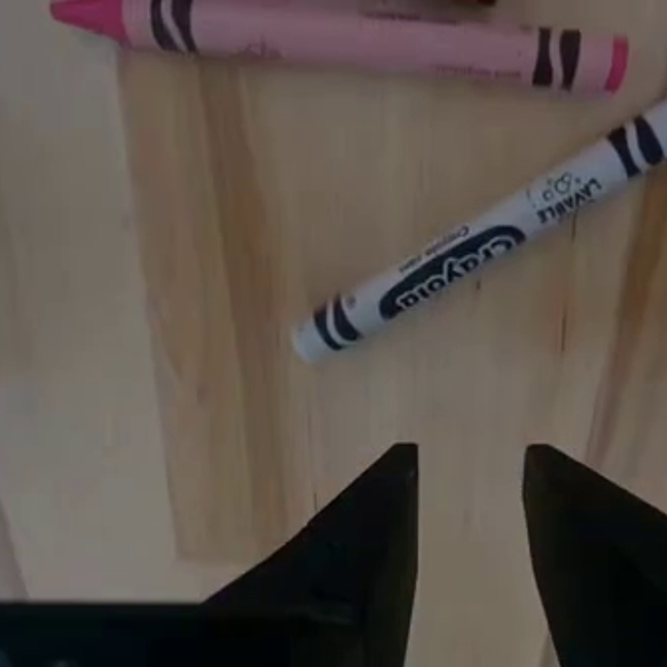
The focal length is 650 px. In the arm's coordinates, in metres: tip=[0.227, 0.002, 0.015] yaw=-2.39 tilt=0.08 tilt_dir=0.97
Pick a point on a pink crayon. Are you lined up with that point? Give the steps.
Pink crayon: at (351, 32)
Going straight down, the gripper lands at: (484, 408)
Error right in the picture ≈ -0.023 m
Error up in the picture ≈ 0.069 m
Picture right, in the arm's axes = (cos(yaw), sin(yaw)) = (cos(-2.39), sin(-2.39)) = (-0.731, -0.683)
Picture up, in the arm's axes = (-sin(yaw), cos(yaw)) = (0.683, -0.731)
Move = error right × picture right + error up × picture up = -0.023 × (-0.731, -0.683) + 0.069 × (0.683, -0.731) = (0.064, -0.035) m
Target = tip + move = (0.227, 0.002) + (0.064, -0.035) = (0.291, -0.033) m
Distance to move = √(0.064² + (-0.035)²) = 0.073 m
Lined up (within 0.02 m)? 0.073 ≥ 0.02, so no
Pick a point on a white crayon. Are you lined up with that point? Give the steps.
White crayon: at (524, 216)
Going straight down, the gripper lands at: (484, 408)
Error right in the picture ≈ 0.006 m
Error up in the picture ≈ 0.041 m
Picture right, in the arm's axes = (cos(yaw), sin(yaw)) = (cos(-2.39), sin(-2.39)) = (-0.731, -0.683)
Picture up, in the arm's axes = (-sin(yaw), cos(yaw)) = (0.683, -0.731)
Move = error right × picture right + error up × picture up = 0.006 × (-0.731, -0.683) + 0.041 × (0.683, -0.731) = (0.024, -0.034) m
Target = tip + move = (0.227, 0.002) + (0.024, -0.034) = (0.251, -0.032) m
Distance to move = √(0.024² + (-0.034)²) = 0.042 m
Lined up (within 0.02 m)? 0.042 ≥ 0.02, so no
